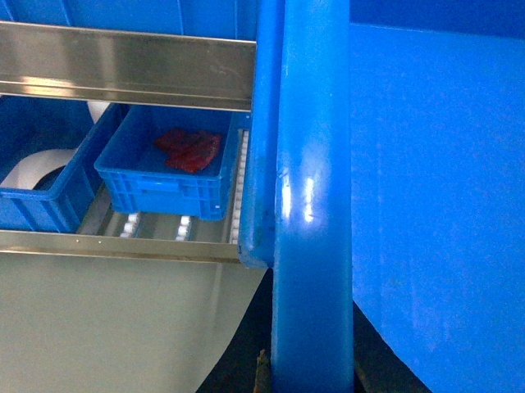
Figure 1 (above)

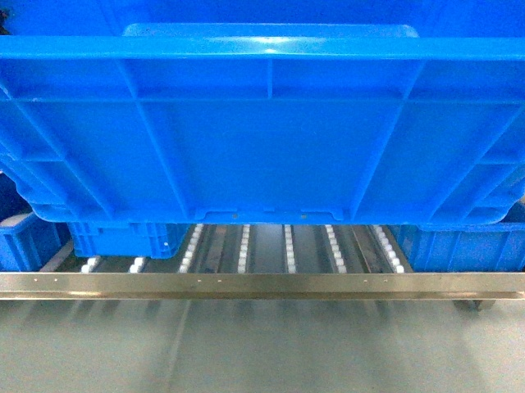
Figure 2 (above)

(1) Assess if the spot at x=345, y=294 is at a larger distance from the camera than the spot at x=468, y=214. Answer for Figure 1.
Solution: no
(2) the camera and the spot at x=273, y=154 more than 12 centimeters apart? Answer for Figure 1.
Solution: no
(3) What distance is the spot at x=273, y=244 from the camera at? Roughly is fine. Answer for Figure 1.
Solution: about 8 centimeters
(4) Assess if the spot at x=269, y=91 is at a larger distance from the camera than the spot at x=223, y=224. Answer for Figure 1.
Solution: no
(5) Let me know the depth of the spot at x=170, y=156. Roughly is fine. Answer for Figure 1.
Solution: about 104 centimeters
